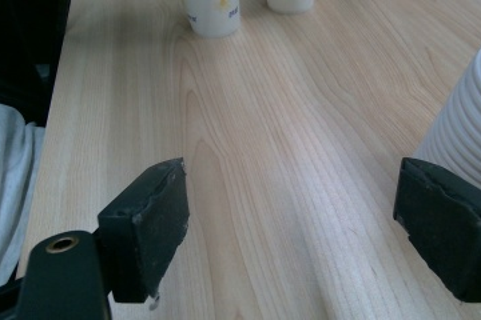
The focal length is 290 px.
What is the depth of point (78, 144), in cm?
23.4
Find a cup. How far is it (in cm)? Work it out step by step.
Position in the image: (214, 15)
Opposite edges: (189, 18), (239, 18)
Apparent size = 239 − 189 = 50 px
Real size ≈ 5.2 cm
Distance from the camera = focal length × real size ÷ apparent size = 290 × 5.2 ÷ 50 = 30.2 cm
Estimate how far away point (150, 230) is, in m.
0.068
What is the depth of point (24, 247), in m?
0.186
